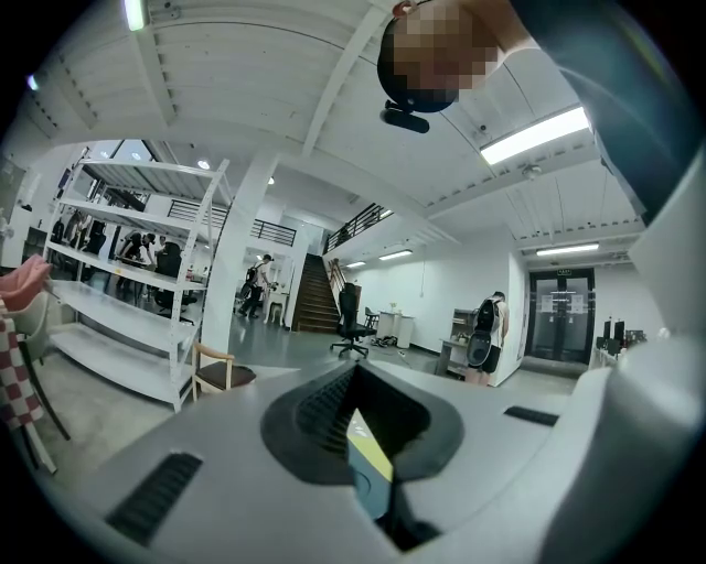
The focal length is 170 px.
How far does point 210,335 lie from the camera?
1.179 meters

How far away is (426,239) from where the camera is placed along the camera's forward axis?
3.461 metres

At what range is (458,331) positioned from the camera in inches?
102.55

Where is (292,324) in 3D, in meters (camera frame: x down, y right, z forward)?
(0.847, -1.194, 3.155)

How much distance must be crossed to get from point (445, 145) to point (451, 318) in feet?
9.045

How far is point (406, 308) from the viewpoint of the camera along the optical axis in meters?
3.829

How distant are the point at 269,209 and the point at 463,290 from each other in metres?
6.171

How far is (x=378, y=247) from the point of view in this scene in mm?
4225

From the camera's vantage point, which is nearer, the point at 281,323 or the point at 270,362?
the point at 270,362

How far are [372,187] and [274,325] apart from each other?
3.114 meters

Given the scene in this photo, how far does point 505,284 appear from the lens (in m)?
2.079

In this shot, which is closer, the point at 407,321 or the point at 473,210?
the point at 473,210

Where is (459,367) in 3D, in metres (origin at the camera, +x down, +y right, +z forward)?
(1.388, 1.731, 2.251)

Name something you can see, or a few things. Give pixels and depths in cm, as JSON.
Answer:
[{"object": "office chair", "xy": [350, 320], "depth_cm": 235.7}, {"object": "staircase", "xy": [314, 292], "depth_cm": 409.0}]

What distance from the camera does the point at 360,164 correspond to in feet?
5.938

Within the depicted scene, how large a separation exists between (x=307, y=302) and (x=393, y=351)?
2.247 meters

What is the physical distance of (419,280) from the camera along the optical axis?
3658mm

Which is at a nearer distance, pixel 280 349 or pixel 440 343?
pixel 280 349
